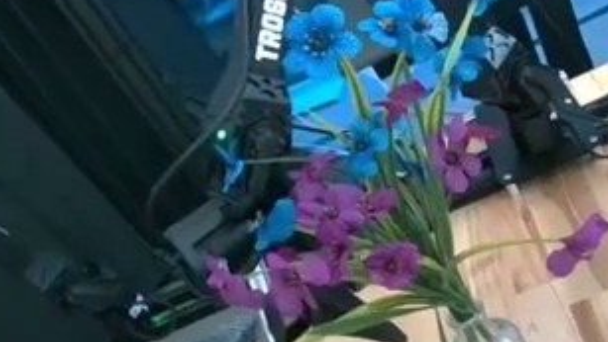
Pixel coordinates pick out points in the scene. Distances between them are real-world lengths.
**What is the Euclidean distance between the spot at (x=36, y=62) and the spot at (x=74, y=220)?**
It comes to 0.62 metres.

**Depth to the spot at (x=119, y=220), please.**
Maybe 2.86 metres.

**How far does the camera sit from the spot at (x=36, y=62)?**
That's 2.68 metres.

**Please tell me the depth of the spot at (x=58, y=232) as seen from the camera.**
The spot at (x=58, y=232) sits about 2.65 metres away.

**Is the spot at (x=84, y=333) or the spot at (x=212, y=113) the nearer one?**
The spot at (x=212, y=113) is closest.

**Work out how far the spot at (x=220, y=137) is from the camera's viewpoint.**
It's roughly 0.54 metres from the lens.

